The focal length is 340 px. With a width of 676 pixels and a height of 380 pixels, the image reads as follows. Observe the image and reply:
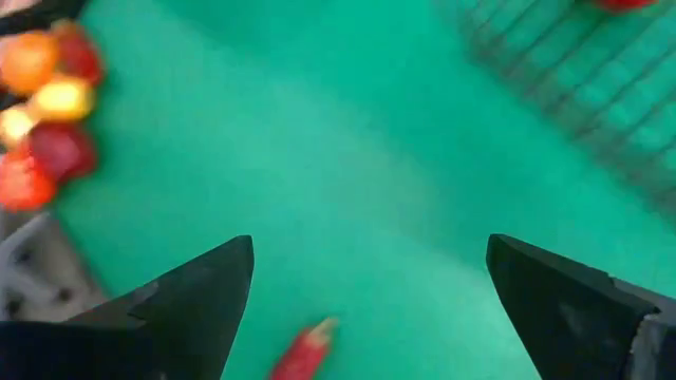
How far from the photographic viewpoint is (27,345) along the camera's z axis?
38 millimetres

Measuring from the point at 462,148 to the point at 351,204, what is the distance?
5.05 inches

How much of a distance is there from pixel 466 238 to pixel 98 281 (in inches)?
17.87

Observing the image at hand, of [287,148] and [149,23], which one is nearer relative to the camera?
[287,148]

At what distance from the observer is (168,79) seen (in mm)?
439

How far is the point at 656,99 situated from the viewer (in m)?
0.28

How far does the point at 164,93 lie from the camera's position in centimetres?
43.9

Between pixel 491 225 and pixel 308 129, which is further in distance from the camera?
pixel 308 129

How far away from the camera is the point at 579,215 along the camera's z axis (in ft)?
1.00

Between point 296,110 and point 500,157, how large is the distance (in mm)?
226

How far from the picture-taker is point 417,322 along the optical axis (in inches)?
13.60

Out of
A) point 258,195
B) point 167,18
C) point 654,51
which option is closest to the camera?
point 654,51

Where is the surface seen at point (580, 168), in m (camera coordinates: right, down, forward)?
(0.210, -0.020, 0.303)

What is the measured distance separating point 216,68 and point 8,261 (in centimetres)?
34.1

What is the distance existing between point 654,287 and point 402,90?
0.28 m

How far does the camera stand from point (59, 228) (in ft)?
1.44

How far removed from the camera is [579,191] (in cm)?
30.5

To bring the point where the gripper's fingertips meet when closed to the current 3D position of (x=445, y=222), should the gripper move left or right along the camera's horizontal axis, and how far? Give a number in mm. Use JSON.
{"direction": "right", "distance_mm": 90}

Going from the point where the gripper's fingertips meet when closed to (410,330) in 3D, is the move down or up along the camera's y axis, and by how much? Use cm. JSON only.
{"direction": "down", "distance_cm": 12.4}

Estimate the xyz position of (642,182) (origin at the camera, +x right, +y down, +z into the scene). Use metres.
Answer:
(0.254, -0.007, 0.289)

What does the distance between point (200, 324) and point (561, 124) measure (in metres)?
0.34

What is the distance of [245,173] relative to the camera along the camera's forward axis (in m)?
0.40

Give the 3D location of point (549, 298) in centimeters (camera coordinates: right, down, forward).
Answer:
(4.8, 2.5, 8.0)

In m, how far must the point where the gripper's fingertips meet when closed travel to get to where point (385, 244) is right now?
0.26

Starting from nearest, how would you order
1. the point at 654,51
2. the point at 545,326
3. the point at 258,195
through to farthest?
1. the point at 545,326
2. the point at 654,51
3. the point at 258,195

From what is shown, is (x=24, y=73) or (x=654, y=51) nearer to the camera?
(x=654, y=51)

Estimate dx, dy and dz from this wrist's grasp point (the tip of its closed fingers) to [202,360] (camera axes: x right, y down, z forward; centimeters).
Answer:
(-4.2, 1.9, -3.4)
